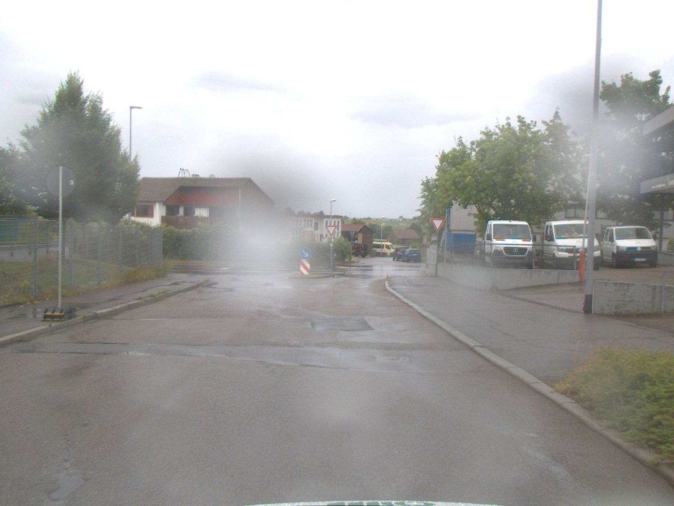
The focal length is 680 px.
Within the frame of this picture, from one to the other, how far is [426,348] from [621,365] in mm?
4312

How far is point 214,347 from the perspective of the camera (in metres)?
10.9

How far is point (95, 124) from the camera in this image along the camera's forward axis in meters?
27.7

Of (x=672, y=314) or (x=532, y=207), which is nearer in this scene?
(x=672, y=314)

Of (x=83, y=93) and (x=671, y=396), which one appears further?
(x=83, y=93)

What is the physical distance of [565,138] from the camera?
37794 mm

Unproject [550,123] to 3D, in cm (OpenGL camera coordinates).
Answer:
(1287, 746, -4087)

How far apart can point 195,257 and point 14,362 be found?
188ft

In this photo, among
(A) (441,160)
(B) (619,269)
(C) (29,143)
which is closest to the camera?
(C) (29,143)

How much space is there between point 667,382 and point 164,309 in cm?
1374

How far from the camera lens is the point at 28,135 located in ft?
86.9

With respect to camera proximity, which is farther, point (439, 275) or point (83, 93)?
point (439, 275)

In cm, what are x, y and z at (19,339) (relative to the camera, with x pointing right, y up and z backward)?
(-528, -136, -1140)

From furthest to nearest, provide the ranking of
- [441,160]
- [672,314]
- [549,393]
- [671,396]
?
[441,160], [672,314], [549,393], [671,396]

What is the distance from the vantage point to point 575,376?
24.1 feet

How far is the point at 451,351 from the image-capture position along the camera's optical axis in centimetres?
1058

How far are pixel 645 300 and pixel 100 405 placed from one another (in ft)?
39.8

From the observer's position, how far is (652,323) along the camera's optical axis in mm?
12970

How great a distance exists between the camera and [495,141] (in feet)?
129

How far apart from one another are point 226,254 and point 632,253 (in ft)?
137

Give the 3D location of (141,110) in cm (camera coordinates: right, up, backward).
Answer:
(-1267, 878, -4413)

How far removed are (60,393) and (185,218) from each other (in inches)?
2676

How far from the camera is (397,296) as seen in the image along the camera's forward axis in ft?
75.6
